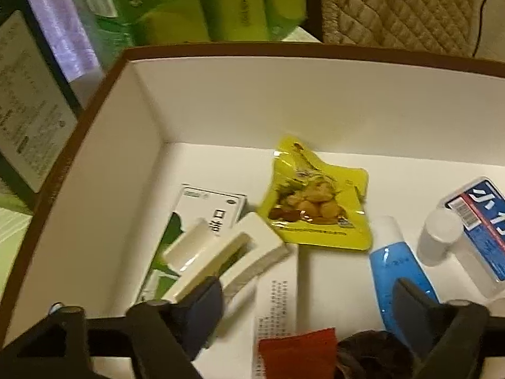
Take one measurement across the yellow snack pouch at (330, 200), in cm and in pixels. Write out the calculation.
True span: about 6.9 cm
Edges: (271, 183), (363, 210)
Span in the image = sqrt((363 - 271)^2 + (210 - 183)^2) = 96 px
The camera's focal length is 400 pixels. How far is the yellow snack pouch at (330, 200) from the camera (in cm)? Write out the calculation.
Depth = focal length * true span / span in the image = 400 * 6.9 / 96 = 28.8 cm
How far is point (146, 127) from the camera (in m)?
0.324
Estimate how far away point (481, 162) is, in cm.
34.2
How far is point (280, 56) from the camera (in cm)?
27.0
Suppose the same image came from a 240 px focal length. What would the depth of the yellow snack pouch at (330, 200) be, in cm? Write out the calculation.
Depth = focal length * true span / span in the image = 240 * 6.9 / 96 = 17.2 cm
